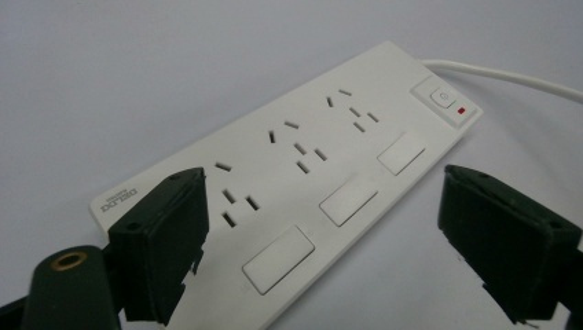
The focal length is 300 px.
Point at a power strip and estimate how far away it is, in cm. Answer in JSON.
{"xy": [316, 161], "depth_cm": 15.1}
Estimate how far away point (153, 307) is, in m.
0.066
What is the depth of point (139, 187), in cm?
13.0
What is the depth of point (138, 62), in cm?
20.1
